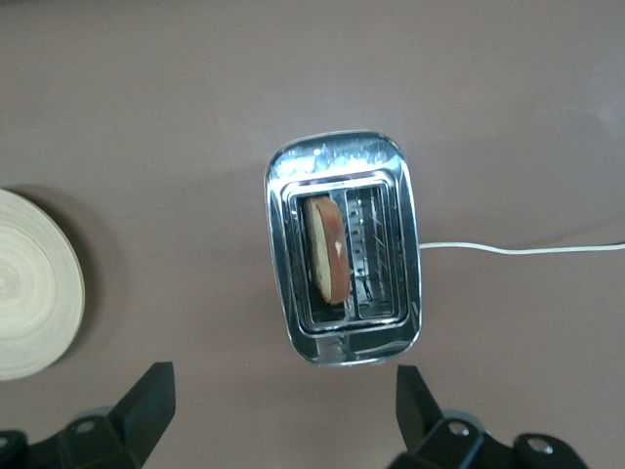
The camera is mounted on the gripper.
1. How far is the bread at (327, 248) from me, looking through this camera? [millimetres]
353 millimetres.
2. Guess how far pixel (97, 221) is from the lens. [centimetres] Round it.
59 centimetres.
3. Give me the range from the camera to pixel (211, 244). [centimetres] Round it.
59 centimetres.
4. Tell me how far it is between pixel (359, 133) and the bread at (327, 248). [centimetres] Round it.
13 centimetres.
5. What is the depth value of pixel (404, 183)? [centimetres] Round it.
39 centimetres.
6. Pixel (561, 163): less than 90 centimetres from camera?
Yes.
